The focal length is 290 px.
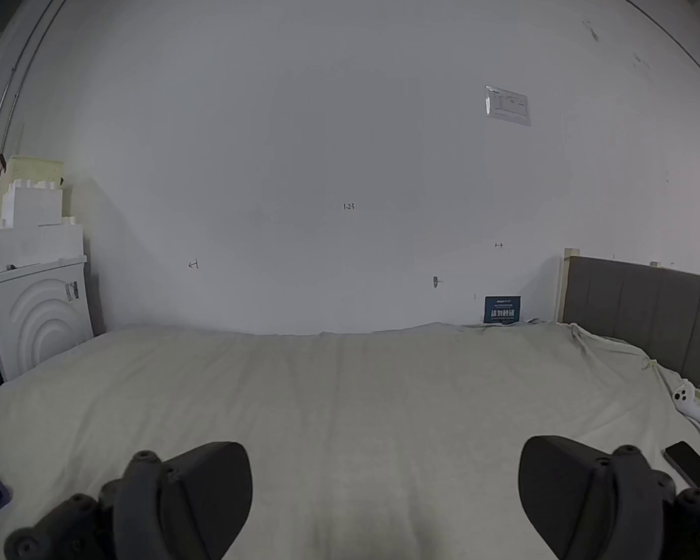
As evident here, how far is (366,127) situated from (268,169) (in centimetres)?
39.8

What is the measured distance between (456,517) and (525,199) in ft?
3.867

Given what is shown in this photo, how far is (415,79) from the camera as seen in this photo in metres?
0.972

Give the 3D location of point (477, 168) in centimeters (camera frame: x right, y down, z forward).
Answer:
(49.2, -45.9, 101.6)

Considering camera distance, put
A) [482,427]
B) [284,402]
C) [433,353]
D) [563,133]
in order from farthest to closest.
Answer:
1. [563,133]
2. [433,353]
3. [284,402]
4. [482,427]

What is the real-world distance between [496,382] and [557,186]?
1.002 metres

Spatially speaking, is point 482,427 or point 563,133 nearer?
point 482,427

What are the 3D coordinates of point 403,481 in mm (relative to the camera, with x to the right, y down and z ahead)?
(66, 274, 320)

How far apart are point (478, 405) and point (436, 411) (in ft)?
0.295

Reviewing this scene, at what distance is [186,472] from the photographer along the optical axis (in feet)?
0.192

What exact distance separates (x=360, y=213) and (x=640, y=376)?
104.1 centimetres

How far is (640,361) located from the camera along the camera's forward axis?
1.595 feet

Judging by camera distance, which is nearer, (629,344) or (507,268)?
(629,344)

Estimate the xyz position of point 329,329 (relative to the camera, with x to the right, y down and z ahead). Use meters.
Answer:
(-0.080, 0.189, 1.093)

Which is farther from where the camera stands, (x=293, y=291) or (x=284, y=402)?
(x=293, y=291)

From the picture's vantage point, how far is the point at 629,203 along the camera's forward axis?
3.300 ft

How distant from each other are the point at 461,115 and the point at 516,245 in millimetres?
590

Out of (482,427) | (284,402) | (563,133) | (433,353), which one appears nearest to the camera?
(482,427)

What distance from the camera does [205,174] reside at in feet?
3.364

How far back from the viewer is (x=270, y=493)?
303 millimetres

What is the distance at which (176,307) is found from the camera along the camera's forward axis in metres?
1.089

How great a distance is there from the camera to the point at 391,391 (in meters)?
0.577

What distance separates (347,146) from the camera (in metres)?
1.013
